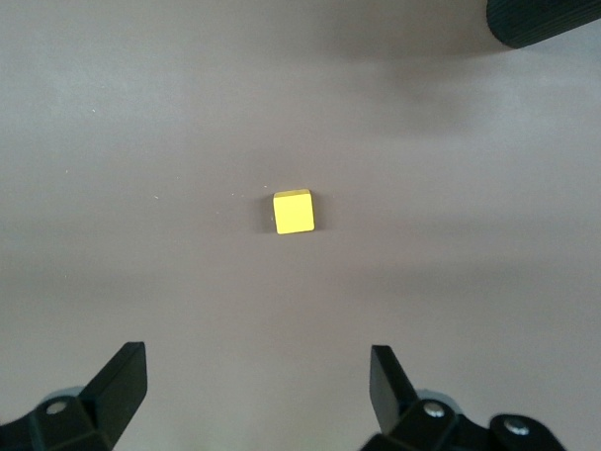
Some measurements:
[request] What's the approach distance from the fingertips to the yellow block?
[reply] 32.4 cm
[request] What's the approach distance from the fingertips to the black cylinder?
[reply] 25.3 cm
[request] how far left or right do the fingers have to go to be in line with the yellow block
[reply] right: 2.0 cm
[request] Left or right of the gripper: the black cylinder?
[reply] right
